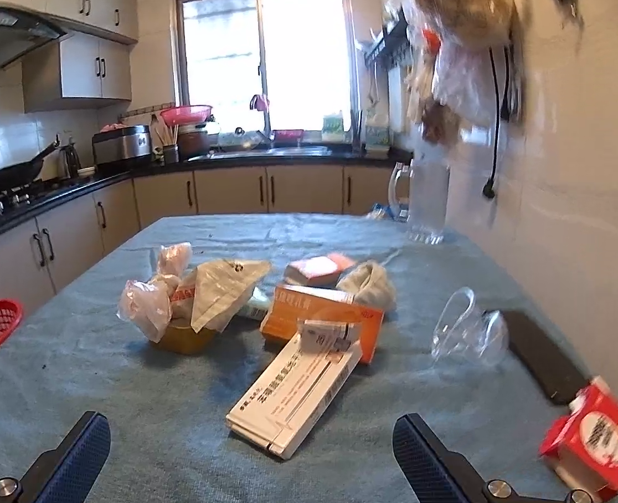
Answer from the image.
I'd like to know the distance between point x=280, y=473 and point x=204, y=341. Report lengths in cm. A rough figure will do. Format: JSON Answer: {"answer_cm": 16}
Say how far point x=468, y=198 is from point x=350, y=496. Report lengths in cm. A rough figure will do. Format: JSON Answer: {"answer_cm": 99}
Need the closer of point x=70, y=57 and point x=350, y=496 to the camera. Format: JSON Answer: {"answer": "point x=350, y=496"}
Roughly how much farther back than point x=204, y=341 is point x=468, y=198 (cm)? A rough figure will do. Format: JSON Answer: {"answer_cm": 67}
